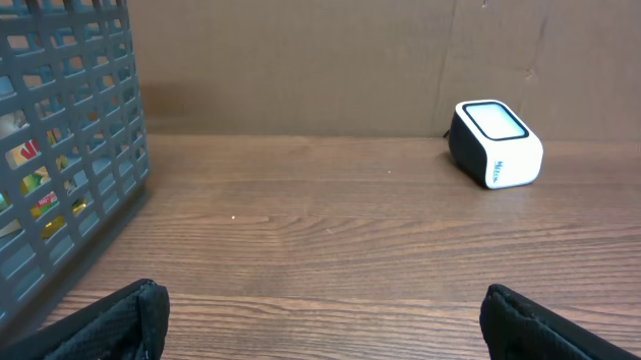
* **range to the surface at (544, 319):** 2.8 inches
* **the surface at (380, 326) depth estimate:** 10.8 inches
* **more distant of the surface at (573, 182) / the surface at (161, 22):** the surface at (161, 22)
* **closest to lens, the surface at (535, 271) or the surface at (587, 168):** the surface at (535, 271)
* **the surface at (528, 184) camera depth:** 18.4 inches
